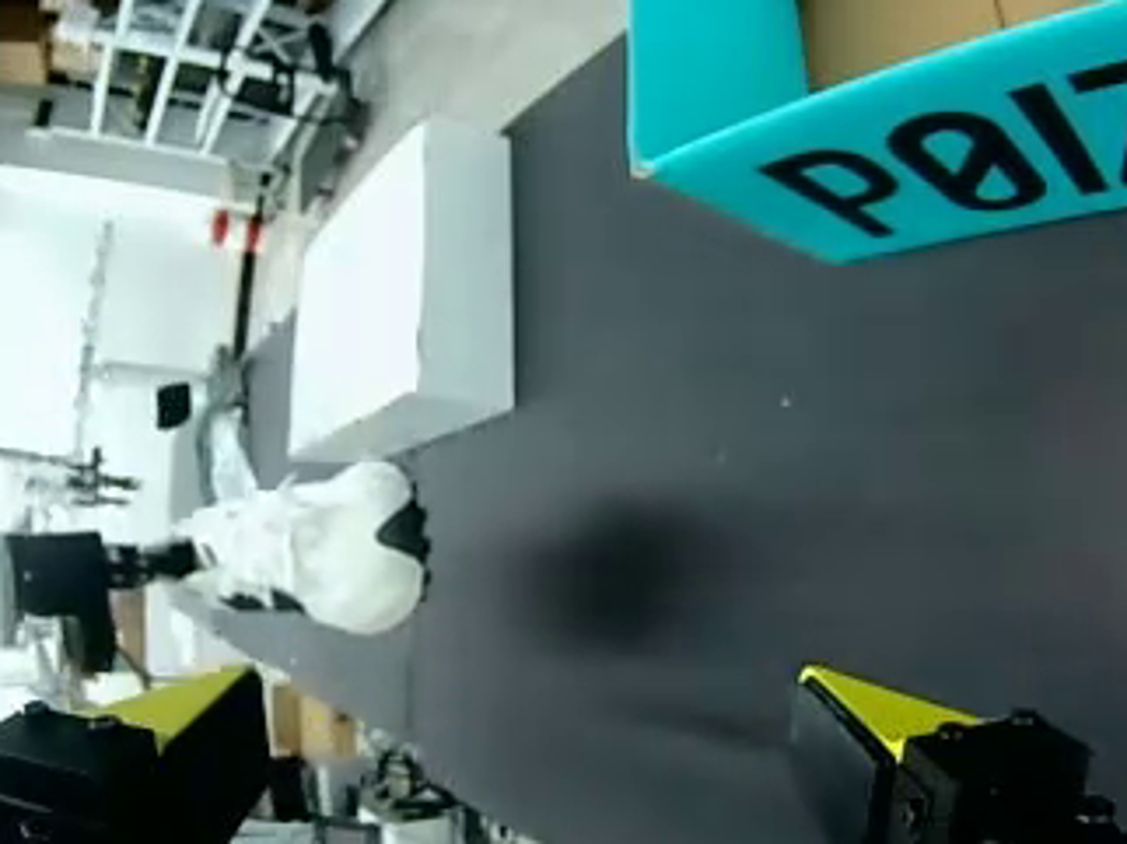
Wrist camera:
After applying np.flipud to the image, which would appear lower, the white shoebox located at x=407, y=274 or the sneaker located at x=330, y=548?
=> the white shoebox
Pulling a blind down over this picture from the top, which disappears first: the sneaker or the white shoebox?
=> the white shoebox
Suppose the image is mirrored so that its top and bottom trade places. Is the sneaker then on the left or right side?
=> left
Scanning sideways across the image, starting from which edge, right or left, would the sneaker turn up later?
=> right
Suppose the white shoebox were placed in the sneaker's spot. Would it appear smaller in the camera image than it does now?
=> no
